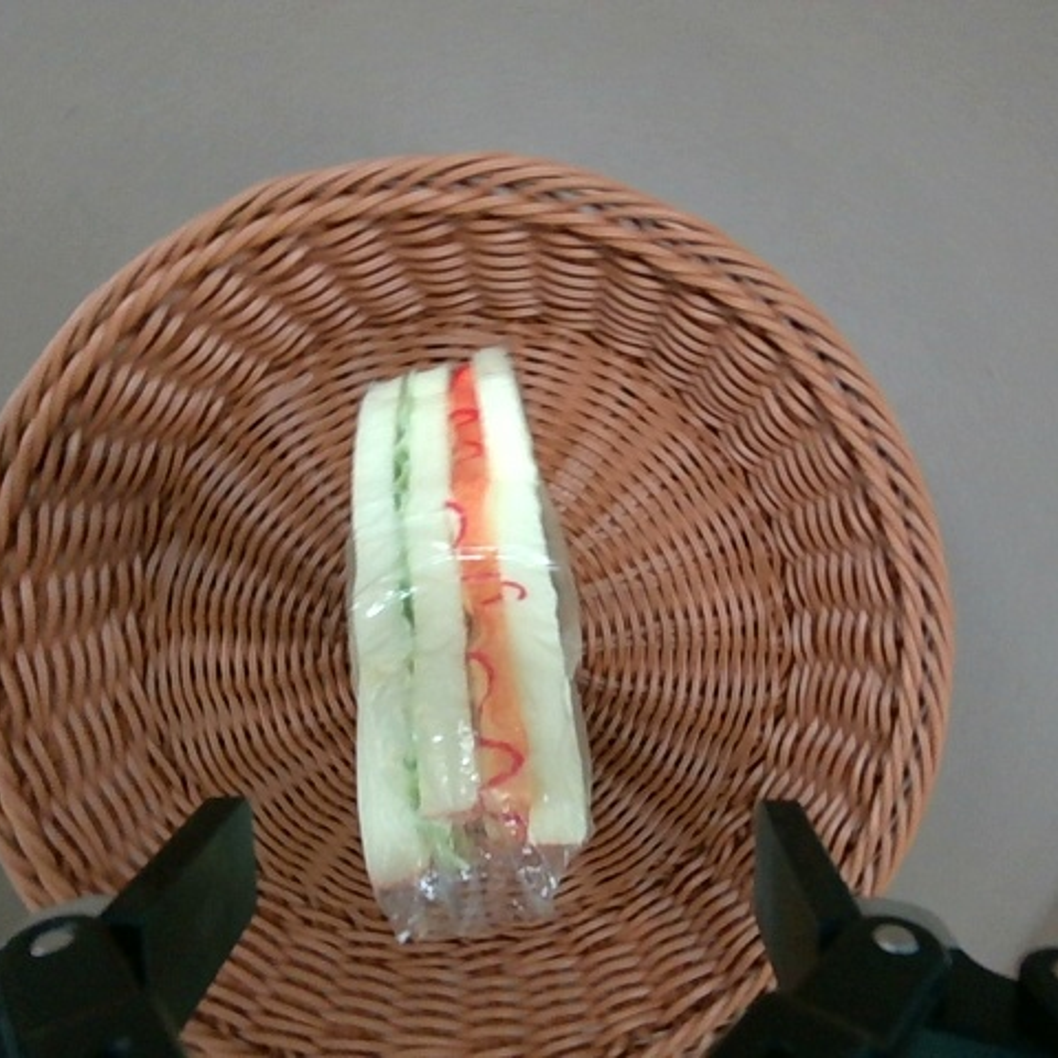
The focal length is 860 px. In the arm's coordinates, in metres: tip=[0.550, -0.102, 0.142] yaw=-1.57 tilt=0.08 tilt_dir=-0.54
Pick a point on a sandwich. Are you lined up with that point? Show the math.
Sandwich: pixel (461, 640)
Where the gripper would land: (513, 781)
Offset right in the picture ≈ -0.012 m
Offset up in the picture ≈ 0.026 m
Picture right, in the arm's axes = (cos(yaw), sin(yaw)) = (cos(-1.57), sin(-1.57)) = (0.001, -1.000)
Picture up, in the arm's axes = (-sin(yaw), cos(yaw)) = (1.000, 0.001)
Move = offset right · picture right + offset up · picture up = -0.012 · (0.001, -1.000) + 0.026 · (1.000, 0.001) = (0.026, 0.012) m
Goal = tip + move = (0.550, -0.102) + (0.026, 0.012) = (0.576, -0.090) m
Length of the move = √(0.026² + 0.012²) = 0.029 m
Lined up (within 0.02 m)? 0.029 ≥ 0.02, so no
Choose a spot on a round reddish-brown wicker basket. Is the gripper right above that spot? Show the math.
Round reddish-brown wicker basket: pixel (746, 441)
Where the gripper would land: (513, 781)
Offset right in the picture ≈ 0.075 m
Offset up in the picture ≈ 0.072 m
Picture right, in the arm's axes = (cos(yaw), sin(yaw)) = (cos(-1.57), sin(-1.57)) = (0.001, -1.000)
Picture up, in the arm's axes = (-sin(yaw), cos(yaw)) = (1.000, 0.001)
Move = offset right · picture right + offset up · picture up = 0.075 · (0.001, -1.000) + 0.072 · (1.000, 0.001) = (0.072, -0.075) m
Goal = tip + move = (0.550, -0.102) + (0.072, -0.075) = (0.622, -0.177) m
Length of the move = √(0.072² + (-0.075)²) = 0.104 m
Lined up (within 0.02 m)? 0.104 ≥ 0.02, so no
